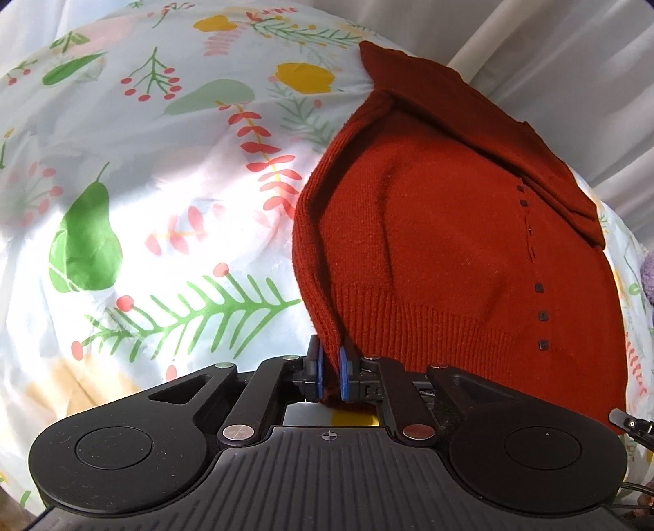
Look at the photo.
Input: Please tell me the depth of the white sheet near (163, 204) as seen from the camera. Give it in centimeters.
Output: Roughly 17.1 centimeters from the viewpoint.
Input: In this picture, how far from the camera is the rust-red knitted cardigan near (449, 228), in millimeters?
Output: Looks like 238 millimeters.
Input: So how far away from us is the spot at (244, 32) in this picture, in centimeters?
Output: Maybe 29.7 centimeters.
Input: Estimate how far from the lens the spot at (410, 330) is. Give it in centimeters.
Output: About 18.4 centimeters from the camera.
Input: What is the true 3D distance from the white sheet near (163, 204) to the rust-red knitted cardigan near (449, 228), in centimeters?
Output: Looks like 21.4 centimeters.
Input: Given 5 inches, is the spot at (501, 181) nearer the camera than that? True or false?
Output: false
